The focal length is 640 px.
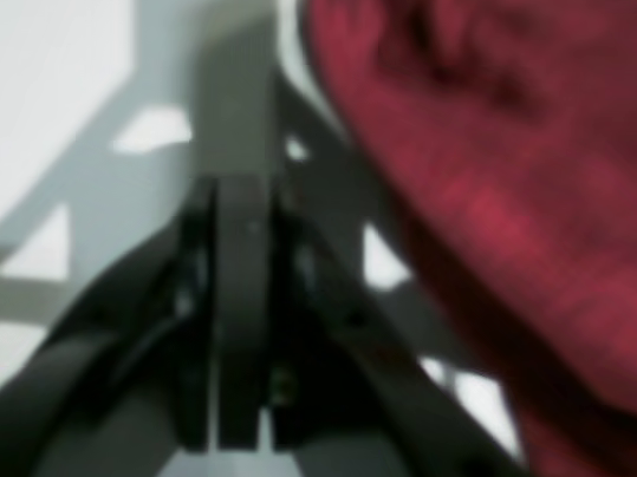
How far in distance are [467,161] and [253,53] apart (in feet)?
0.18

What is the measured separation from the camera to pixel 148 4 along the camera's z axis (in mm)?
152

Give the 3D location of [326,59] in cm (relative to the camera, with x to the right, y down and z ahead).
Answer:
(0.1, -4.1, 15.1)

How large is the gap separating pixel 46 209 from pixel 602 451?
149 millimetres

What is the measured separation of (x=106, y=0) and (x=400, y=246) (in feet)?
0.30

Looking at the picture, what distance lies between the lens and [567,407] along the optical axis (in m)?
0.16

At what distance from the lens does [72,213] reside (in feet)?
0.51

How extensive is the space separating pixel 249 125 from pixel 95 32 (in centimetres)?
4.4

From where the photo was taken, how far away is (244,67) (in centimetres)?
15.3

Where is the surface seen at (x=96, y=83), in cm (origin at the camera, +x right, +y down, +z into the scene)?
(-5.4, -3.8, 15.3)

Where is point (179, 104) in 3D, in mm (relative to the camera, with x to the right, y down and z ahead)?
(-34, -32, 153)

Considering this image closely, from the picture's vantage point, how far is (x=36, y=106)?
0.502ft

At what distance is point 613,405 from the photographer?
160 millimetres

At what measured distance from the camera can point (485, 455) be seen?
2.69 inches

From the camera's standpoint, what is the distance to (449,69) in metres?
0.15

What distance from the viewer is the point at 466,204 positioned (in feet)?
0.50

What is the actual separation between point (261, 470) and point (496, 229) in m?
0.08

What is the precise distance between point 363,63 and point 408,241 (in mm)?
43
